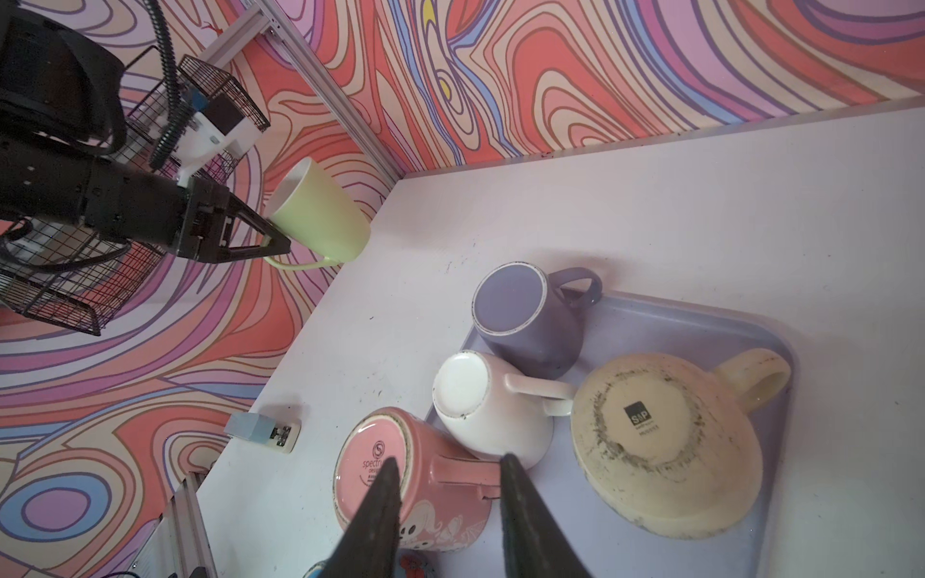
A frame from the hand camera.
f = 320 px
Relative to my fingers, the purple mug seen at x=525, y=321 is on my right.
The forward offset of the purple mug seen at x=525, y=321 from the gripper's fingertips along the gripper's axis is 16.5 cm.
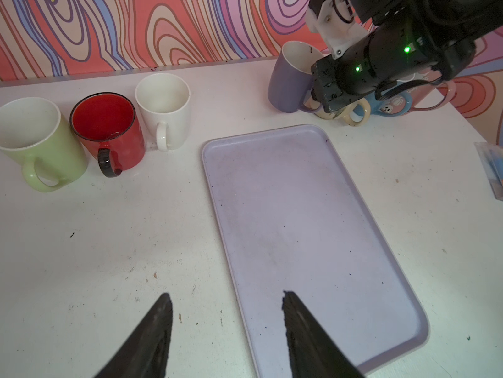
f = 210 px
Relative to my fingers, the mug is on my right.
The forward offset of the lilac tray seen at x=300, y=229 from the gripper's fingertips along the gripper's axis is 22.7 cm.
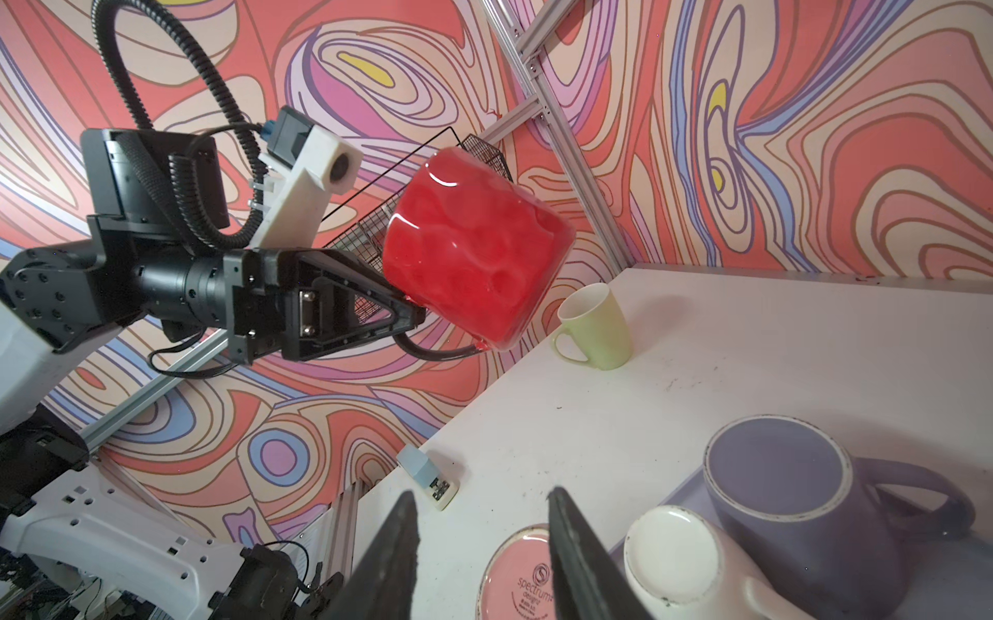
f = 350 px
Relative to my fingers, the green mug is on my right.
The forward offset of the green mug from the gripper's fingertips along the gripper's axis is 35.6 cm.
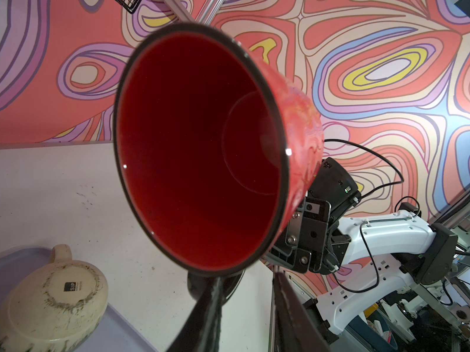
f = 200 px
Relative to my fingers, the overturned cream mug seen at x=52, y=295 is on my left.
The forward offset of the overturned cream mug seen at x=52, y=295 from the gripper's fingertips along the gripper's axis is 7.9 cm.
